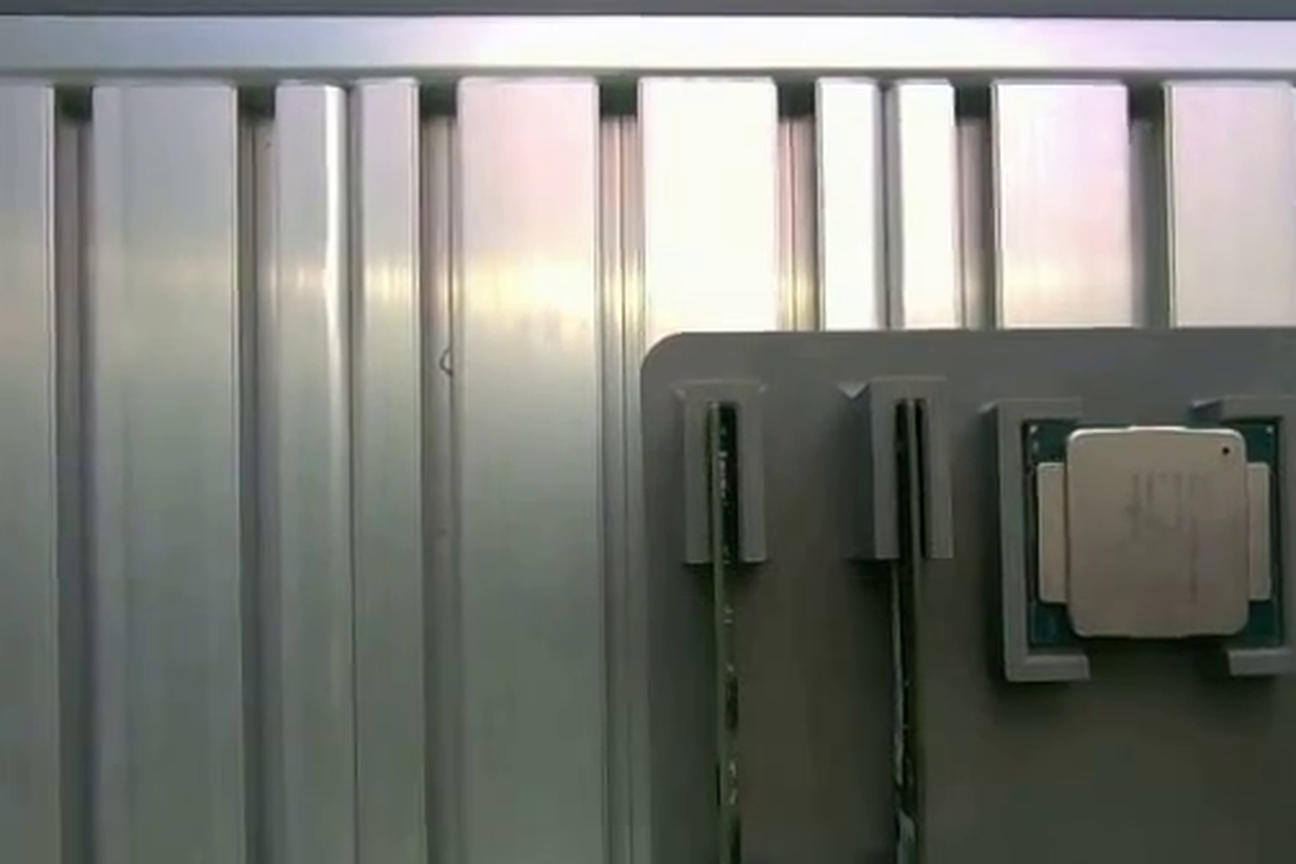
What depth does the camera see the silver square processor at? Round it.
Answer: 21 cm
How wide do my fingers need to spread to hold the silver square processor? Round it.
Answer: 4 cm
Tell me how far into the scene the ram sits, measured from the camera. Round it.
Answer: 20 cm
